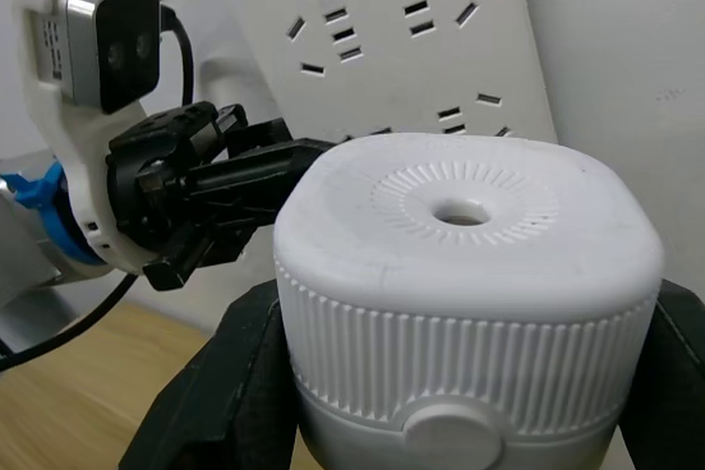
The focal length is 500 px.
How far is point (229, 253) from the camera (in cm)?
19.7
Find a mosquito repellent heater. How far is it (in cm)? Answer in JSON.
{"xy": [469, 316], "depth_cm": 6.0}
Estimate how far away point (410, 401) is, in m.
0.066
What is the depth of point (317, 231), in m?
0.069
